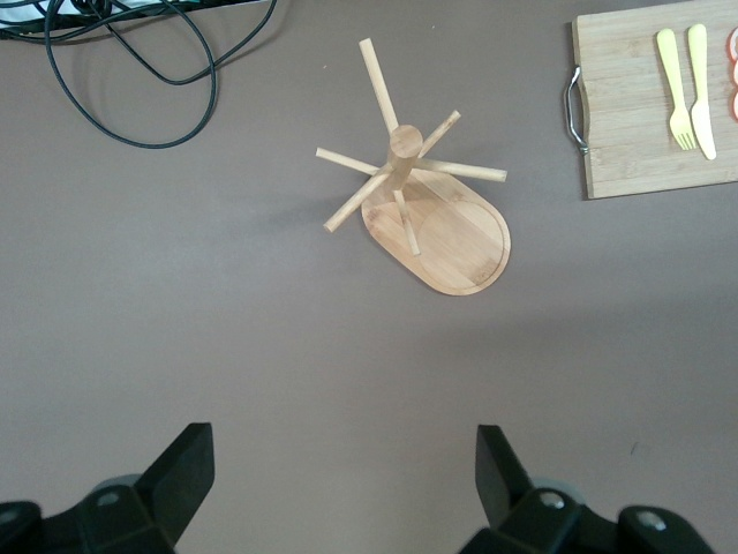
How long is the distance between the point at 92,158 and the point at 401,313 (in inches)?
18.80

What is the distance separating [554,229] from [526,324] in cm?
13.8

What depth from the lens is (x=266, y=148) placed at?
2.002 feet

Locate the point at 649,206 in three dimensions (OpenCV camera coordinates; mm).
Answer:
(383, -105, 613)

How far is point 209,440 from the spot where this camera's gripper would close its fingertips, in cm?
4.8

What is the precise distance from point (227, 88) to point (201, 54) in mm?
56

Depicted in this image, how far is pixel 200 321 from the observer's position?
0.625 metres

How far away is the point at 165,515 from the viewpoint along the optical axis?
0.117 metres

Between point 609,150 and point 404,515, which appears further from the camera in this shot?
point 404,515

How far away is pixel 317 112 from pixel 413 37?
164 mm

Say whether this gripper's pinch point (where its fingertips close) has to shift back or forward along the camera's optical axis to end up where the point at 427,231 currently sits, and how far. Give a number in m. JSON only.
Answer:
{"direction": "forward", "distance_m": 0.442}

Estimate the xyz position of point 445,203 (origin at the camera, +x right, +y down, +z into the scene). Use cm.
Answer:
(9.8, -10.5, 60.3)

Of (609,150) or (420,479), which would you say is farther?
(420,479)

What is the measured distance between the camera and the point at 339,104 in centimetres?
60.7

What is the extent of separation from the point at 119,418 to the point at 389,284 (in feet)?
1.411

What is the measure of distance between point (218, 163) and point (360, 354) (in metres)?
0.329

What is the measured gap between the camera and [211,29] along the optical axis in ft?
1.970

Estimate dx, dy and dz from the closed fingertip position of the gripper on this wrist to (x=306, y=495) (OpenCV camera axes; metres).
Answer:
(-0.086, 0.246, 0.477)

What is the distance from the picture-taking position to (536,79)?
23.73 inches

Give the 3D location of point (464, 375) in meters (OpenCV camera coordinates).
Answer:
(0.129, 0.132, 0.629)

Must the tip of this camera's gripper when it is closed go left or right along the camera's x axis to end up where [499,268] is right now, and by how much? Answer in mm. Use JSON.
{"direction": "right", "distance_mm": 183}

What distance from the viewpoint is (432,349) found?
62.7 centimetres

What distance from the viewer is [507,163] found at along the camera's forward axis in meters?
0.610

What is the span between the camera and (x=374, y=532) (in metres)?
0.645
